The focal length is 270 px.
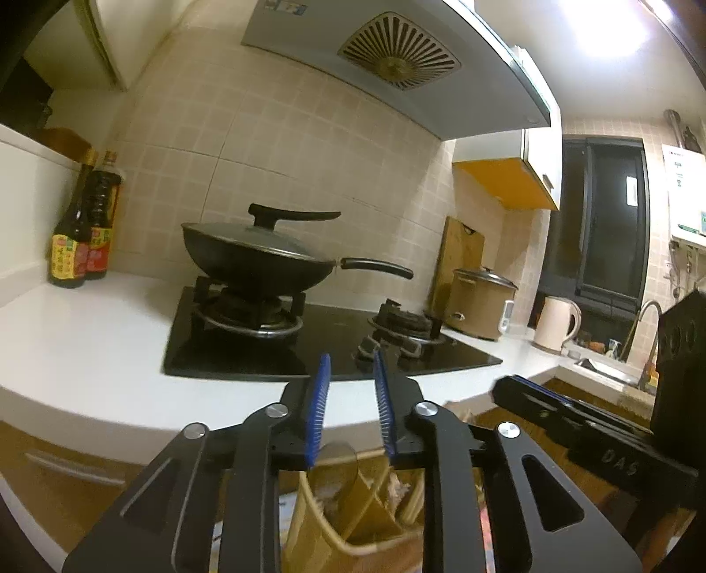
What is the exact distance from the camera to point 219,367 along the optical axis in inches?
11.14

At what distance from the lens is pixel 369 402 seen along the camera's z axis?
312mm

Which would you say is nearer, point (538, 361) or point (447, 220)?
point (538, 361)

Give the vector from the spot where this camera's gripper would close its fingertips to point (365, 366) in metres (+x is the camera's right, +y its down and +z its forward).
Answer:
(0.020, 0.080, 0.276)

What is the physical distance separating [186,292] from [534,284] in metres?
1.640

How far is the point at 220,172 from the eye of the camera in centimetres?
63.3

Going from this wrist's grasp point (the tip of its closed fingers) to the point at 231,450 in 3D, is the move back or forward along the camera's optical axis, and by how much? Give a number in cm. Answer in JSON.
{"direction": "back", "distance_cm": 6.9}

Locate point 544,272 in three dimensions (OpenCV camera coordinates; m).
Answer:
(1.203, -0.128, 1.389)

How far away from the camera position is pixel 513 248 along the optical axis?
4.227ft

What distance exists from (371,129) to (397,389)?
3.144 feet

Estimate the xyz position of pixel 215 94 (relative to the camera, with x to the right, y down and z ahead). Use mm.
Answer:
(-394, -572, 549)

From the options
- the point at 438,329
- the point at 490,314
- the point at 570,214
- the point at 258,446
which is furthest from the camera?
the point at 570,214

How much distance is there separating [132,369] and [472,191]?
1.385 metres

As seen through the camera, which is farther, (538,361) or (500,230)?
(500,230)

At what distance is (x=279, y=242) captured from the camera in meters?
0.414

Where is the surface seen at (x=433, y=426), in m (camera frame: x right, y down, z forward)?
(0.023, 0.038, 0.068)

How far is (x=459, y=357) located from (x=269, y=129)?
80.2cm

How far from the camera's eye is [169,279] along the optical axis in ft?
2.047

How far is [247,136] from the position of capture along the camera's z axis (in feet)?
2.102

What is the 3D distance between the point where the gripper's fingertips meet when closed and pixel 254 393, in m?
0.187

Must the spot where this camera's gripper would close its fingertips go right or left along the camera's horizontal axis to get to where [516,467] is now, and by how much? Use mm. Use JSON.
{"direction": "right", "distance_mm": 41}

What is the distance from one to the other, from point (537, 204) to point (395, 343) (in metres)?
1.146

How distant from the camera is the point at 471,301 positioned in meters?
0.904

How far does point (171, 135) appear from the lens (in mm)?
526

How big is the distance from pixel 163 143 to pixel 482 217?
4.521 ft

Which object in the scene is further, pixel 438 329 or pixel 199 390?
pixel 438 329

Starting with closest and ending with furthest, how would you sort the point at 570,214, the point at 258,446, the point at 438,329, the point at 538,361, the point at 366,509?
the point at 258,446, the point at 366,509, the point at 438,329, the point at 538,361, the point at 570,214
